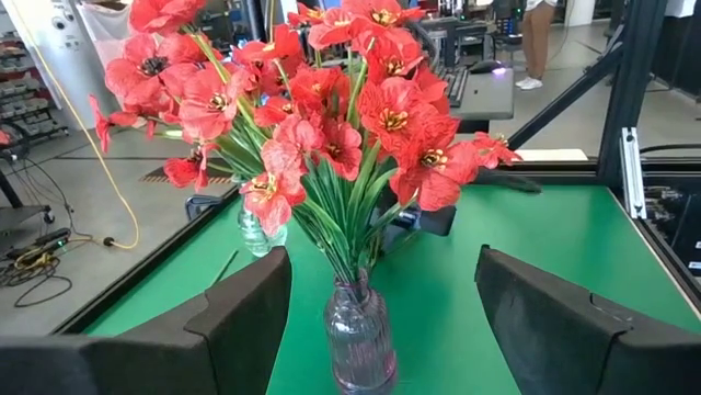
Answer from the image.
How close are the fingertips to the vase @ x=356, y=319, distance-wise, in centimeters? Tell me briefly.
Estimated at 20.3 centimetres.
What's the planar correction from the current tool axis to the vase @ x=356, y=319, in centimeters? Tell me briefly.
Move 0.8 centimetres to the left and 13.9 centimetres down.
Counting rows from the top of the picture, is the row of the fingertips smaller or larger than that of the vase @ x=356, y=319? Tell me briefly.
The row number is smaller for the fingertips.
